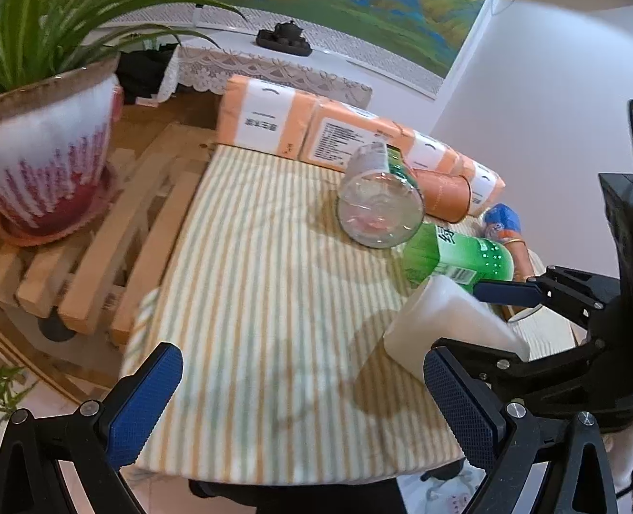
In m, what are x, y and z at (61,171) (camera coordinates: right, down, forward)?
(-0.185, -0.064, 0.146)

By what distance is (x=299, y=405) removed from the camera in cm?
16.8

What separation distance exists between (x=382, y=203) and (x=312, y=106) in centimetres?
15.7

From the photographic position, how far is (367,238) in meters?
0.284

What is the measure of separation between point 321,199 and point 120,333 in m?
0.245

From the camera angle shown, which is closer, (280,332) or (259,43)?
(280,332)

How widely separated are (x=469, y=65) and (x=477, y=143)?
0.590 metres

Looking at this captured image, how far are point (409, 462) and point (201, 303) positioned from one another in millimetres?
185

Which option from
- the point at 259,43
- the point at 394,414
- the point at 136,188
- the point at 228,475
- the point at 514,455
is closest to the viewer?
the point at 514,455

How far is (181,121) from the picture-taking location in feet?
3.341

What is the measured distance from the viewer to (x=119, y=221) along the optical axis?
0.238m

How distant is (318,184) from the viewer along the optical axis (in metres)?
0.346

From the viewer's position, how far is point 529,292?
0.171 m

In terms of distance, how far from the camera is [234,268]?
223mm

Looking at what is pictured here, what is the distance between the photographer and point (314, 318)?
218 mm

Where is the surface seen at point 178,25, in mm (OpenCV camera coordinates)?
(-747, -1287, 1107)

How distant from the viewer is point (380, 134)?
0.349 meters

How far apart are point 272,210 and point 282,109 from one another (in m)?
0.133

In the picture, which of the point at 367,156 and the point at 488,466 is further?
the point at 367,156

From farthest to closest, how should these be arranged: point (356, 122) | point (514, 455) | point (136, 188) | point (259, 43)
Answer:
point (259, 43) → point (356, 122) → point (136, 188) → point (514, 455)

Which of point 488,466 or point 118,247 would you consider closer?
point 488,466

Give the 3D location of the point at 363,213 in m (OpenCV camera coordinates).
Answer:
(0.044, -0.040, 0.268)

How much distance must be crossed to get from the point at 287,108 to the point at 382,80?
1.533 metres
